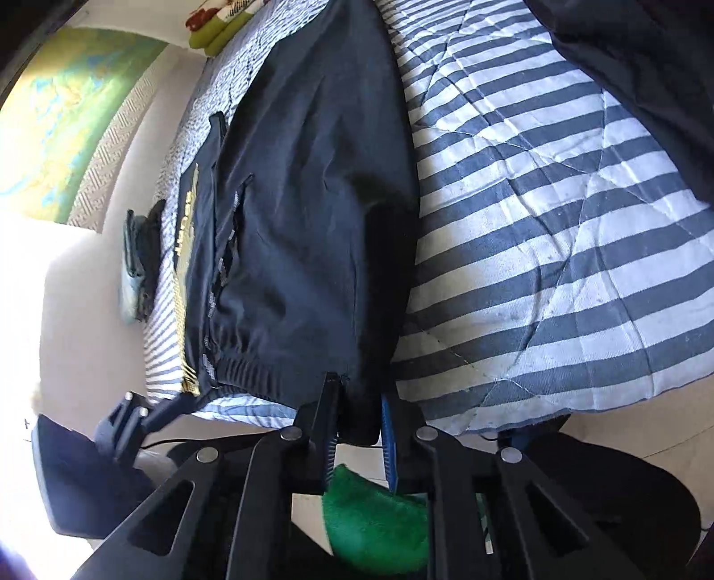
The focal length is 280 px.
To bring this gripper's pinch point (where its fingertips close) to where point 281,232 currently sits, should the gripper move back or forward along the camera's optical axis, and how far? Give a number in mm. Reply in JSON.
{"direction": "forward", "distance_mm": 46}

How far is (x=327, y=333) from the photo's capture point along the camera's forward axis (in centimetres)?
14.6

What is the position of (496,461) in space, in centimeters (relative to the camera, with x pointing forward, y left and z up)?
(6.3, -3.9, -4.3)

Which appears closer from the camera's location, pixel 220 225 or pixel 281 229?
pixel 281 229

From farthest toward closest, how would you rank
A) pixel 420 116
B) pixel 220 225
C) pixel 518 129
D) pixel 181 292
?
pixel 181 292 > pixel 220 225 > pixel 420 116 > pixel 518 129

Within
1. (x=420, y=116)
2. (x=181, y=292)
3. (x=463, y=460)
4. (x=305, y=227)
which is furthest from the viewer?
(x=181, y=292)

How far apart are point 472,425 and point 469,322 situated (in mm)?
43

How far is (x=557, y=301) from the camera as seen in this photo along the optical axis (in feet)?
0.266

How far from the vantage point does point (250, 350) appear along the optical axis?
0.617ft

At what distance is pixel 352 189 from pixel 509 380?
112 millimetres

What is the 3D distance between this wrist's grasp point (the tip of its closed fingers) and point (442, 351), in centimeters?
4.2

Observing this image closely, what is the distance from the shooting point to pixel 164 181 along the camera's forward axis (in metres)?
0.679

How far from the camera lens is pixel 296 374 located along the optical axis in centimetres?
15.6

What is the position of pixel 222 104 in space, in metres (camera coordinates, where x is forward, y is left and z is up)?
(0.379, 0.270, 0.404)

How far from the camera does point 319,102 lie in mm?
167

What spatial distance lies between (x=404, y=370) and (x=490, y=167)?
0.099 m

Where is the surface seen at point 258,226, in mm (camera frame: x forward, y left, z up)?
(198, 79, 65)

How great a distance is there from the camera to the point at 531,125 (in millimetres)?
81

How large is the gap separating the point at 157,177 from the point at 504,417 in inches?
49.76

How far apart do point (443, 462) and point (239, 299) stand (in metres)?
0.189

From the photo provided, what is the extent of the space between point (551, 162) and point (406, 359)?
10.9 centimetres

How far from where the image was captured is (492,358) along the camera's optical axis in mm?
98

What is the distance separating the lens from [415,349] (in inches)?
4.74

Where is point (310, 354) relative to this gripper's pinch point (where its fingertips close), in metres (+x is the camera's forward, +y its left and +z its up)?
(0.023, 0.029, 0.011)

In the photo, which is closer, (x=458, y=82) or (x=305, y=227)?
(x=458, y=82)

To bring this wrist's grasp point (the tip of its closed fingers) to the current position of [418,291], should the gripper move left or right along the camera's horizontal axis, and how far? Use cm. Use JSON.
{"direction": "right", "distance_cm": 2.5}

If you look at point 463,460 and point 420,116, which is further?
point 420,116
